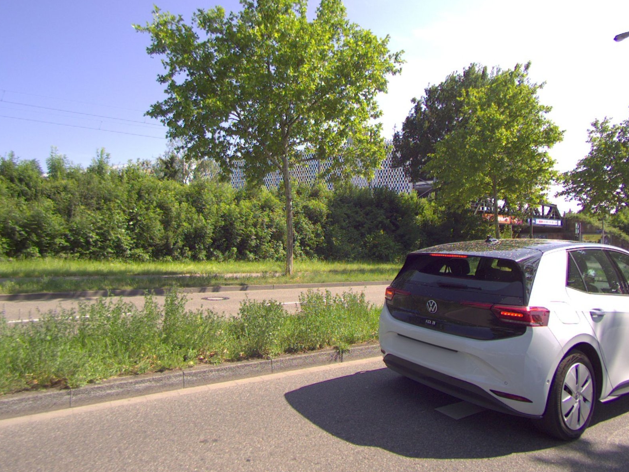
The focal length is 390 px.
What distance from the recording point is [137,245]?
73.7ft

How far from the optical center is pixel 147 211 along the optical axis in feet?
80.9

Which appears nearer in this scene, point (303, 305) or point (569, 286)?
point (569, 286)

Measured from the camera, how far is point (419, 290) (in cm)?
334

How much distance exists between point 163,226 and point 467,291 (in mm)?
24815

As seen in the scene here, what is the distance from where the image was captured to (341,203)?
37.7 meters

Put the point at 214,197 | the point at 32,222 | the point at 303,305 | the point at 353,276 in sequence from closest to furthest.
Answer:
1. the point at 303,305
2. the point at 353,276
3. the point at 32,222
4. the point at 214,197

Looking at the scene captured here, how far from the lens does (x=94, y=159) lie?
92.2 feet

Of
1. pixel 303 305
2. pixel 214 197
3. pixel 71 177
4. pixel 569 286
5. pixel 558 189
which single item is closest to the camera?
pixel 569 286

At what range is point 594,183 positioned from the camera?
112 feet

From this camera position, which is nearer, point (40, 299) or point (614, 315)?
point (614, 315)

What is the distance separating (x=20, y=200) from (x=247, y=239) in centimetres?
1383

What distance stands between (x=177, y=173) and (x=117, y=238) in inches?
1657

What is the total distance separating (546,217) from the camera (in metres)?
63.3

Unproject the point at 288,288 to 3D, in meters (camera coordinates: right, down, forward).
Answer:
(-0.87, 1.64, 12.85)

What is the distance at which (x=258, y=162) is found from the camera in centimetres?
1759

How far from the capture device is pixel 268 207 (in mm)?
29808

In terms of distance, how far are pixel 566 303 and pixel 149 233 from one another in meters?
23.3

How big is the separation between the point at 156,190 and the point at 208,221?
475 centimetres

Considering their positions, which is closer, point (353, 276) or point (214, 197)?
point (353, 276)

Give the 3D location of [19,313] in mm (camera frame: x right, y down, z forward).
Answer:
(-5937, 1490, 7537)

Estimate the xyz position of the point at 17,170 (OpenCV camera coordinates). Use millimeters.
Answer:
(-18580, -3956, 23481)

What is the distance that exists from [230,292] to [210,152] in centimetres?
566
